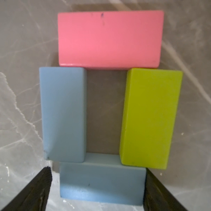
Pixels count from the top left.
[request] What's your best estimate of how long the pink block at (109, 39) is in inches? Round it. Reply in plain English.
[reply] Roughly 2in.
